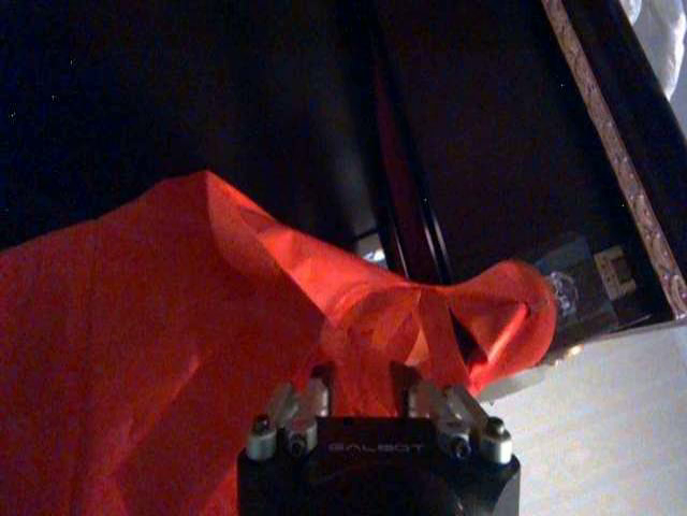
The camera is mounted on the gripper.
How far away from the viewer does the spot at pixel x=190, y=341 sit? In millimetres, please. 245
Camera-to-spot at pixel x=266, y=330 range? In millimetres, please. 241
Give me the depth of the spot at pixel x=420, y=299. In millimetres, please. 239
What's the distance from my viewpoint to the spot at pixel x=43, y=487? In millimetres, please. 221
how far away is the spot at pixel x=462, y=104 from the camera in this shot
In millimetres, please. 302
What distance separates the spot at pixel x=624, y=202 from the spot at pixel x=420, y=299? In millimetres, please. 165
